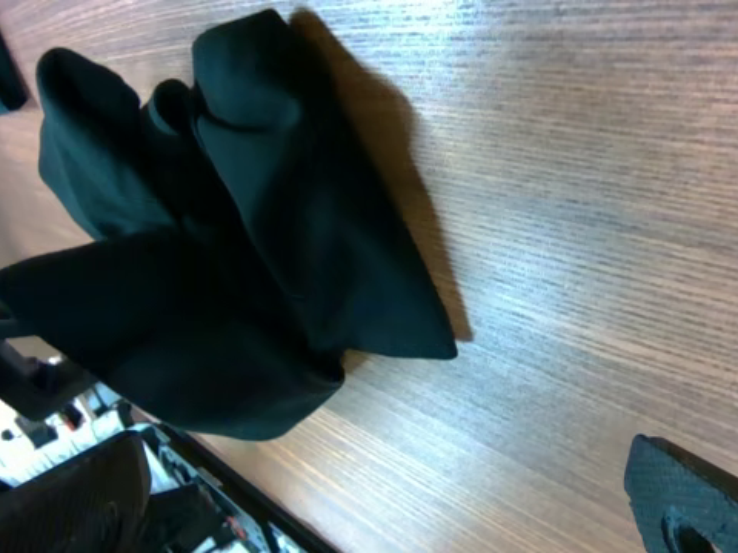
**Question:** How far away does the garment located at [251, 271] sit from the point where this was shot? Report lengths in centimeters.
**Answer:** 23

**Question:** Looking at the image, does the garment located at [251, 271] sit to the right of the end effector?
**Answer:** nope

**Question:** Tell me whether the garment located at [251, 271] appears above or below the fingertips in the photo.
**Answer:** above

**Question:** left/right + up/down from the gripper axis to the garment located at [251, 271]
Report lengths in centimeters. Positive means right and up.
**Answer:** -7, -2

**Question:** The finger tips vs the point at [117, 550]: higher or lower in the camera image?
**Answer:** higher

